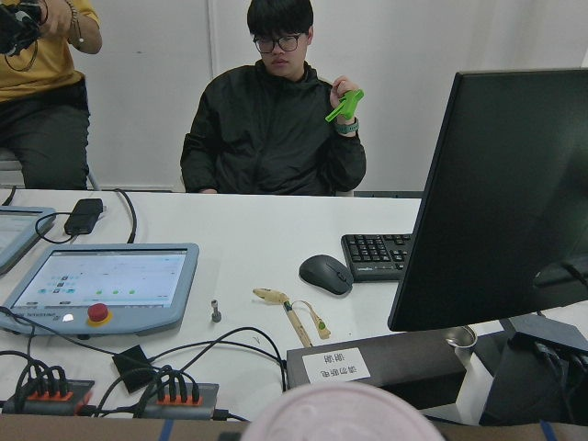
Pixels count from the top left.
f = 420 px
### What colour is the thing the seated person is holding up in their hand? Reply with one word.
Green

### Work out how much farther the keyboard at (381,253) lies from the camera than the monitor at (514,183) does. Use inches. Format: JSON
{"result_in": 17.3}

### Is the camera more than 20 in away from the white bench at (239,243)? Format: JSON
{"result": true}

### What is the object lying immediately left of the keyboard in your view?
A black computer mouse

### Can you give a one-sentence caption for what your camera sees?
A person in glasses and a dark jacket sits behind a white desk cluttered with electronics and cables.

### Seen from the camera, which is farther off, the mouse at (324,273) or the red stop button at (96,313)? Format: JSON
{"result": "mouse"}

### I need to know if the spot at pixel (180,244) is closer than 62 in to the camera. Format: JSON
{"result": true}

